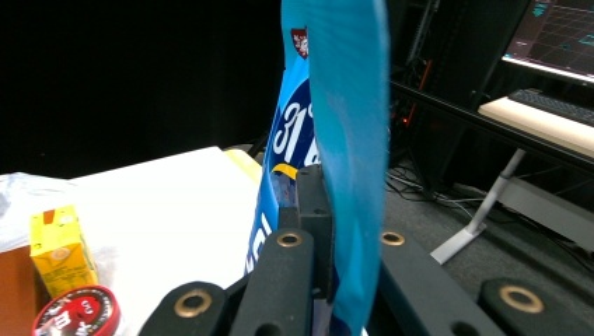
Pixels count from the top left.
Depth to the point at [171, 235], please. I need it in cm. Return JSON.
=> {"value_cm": 47.3}
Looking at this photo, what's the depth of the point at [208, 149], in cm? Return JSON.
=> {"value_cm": 69.3}
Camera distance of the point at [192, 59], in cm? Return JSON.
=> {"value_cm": 125.7}
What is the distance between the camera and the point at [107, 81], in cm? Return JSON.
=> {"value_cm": 110.2}
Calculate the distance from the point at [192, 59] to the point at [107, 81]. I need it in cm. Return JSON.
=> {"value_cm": 33.1}
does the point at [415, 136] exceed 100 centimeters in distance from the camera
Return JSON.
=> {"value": true}
